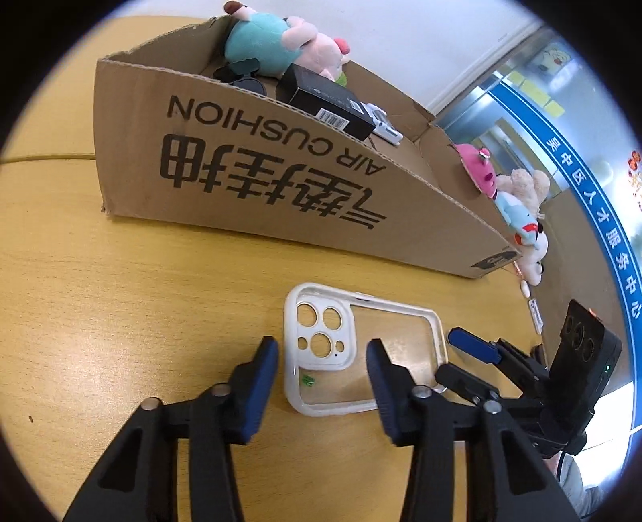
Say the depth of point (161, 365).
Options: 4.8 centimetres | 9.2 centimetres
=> 9.2 centimetres
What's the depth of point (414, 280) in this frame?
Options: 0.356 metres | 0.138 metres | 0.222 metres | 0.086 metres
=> 0.222 metres
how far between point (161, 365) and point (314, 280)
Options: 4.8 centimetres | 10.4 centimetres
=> 10.4 centimetres
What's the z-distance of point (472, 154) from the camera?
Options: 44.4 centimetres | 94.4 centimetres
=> 44.4 centimetres
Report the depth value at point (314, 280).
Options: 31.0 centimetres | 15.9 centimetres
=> 15.9 centimetres
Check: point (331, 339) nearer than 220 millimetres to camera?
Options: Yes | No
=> Yes
